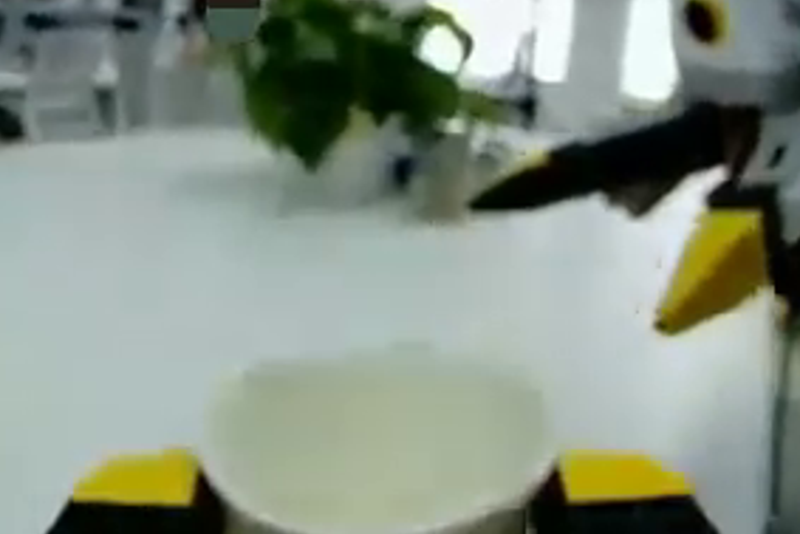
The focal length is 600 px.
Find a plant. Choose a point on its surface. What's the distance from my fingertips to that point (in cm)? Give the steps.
Where the fingertips would meet: pixel (351, 425), depth ≈ 12.4 cm
Plant: pixel (329, 57), depth ≈ 69.0 cm
Ahead = object depth − fingertip depth = 69.0 − 12.4 = 56.6 cm
Right of the fingertips ≈ -3.8 cm
Down from the fingertips ≈ -20.9 cm
Total distance = √(ahead² + right² + down²) = √(56.6² + (-3.8)² + (-20.9)²) = 60.5 cm
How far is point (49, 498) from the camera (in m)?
0.222
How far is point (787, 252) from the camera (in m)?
0.207
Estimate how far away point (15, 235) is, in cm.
55.1
